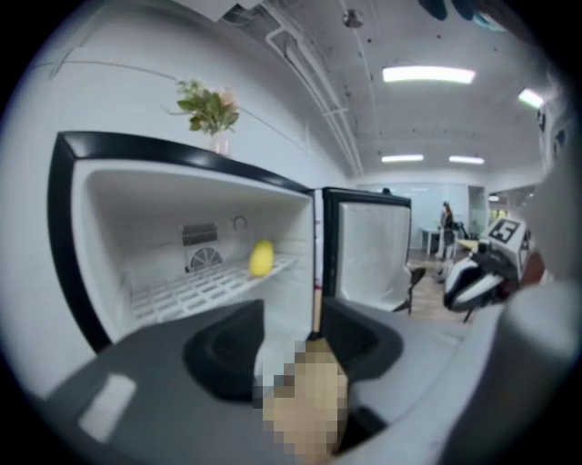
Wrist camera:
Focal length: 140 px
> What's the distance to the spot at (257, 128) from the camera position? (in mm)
1050 mm
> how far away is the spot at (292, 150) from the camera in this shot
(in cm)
153.9 cm
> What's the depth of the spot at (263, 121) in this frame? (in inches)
43.1 in
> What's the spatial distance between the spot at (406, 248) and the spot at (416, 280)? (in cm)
75.9 cm
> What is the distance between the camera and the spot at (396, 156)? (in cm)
329.1 cm
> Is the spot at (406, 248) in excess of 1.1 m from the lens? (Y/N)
N
